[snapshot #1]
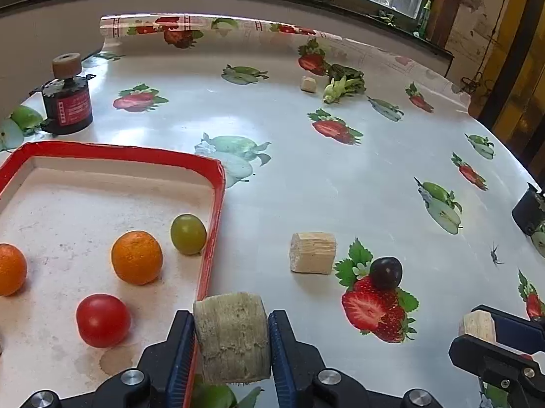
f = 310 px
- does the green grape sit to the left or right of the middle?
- Left.
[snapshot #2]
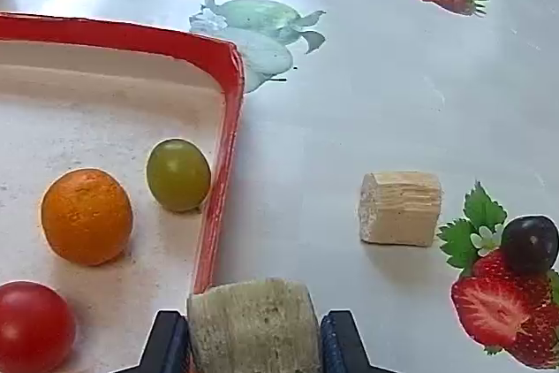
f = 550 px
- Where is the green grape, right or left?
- Left.
